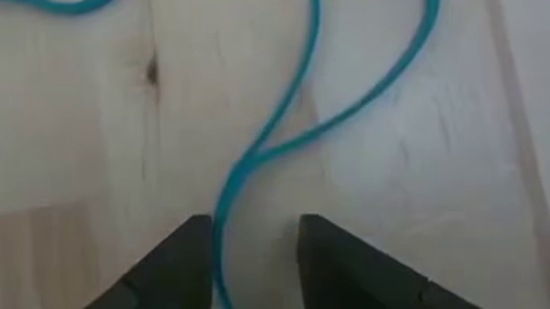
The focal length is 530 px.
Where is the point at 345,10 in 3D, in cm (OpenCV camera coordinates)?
(1.5, -3.2, 11.8)

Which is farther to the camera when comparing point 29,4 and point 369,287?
point 29,4

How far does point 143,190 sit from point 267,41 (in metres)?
0.042

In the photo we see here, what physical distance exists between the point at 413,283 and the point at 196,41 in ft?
0.222

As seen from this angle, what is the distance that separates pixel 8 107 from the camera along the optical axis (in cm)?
11.1

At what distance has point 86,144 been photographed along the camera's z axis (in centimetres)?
11.1

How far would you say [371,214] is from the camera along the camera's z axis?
11.5cm

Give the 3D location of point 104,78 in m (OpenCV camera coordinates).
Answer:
(-0.038, -0.017, 0.113)

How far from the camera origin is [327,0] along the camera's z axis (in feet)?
0.385

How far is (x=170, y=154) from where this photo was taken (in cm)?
11.3

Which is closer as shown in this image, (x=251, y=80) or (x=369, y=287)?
(x=369, y=287)

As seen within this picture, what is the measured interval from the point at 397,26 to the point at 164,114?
5.4cm

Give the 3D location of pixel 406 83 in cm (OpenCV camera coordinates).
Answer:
(2.8, -1.5, 11.8)

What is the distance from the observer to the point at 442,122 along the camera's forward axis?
11.8 cm

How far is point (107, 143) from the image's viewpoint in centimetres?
11.2

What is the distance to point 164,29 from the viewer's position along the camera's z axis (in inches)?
4.50

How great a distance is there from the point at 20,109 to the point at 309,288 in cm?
7.3

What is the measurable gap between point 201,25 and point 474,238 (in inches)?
2.91

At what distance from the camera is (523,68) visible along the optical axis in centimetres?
12.0

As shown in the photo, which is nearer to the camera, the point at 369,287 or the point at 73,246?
the point at 369,287

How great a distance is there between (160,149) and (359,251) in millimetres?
48
